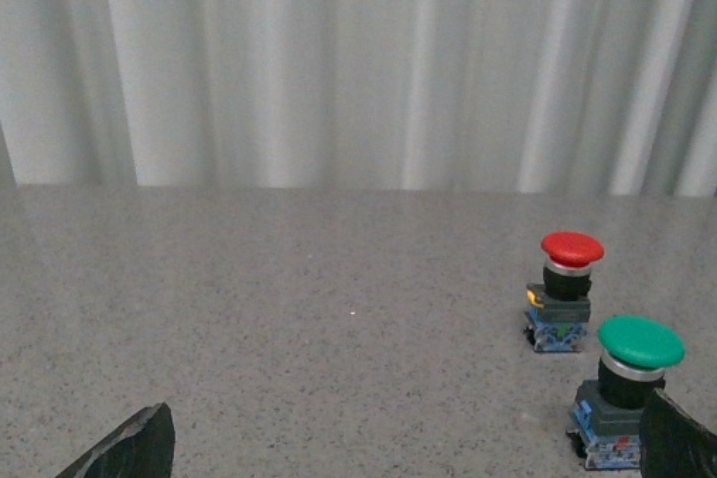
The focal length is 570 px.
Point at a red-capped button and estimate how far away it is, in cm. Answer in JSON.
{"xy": [569, 248], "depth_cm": 35.3}
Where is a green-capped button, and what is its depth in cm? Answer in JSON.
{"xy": [638, 340], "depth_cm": 26.3}
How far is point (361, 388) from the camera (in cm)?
34.9
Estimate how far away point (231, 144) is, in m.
0.681
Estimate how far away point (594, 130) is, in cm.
66.2
